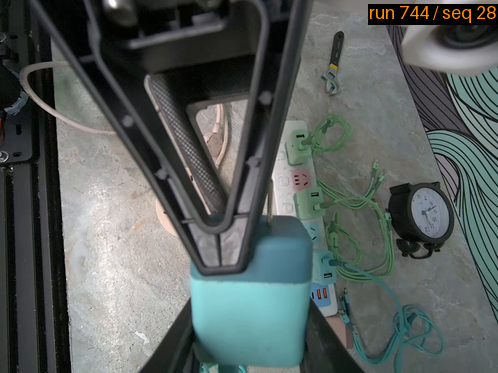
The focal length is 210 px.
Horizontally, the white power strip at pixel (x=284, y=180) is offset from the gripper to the right.
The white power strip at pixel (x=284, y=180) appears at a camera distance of 346 mm.
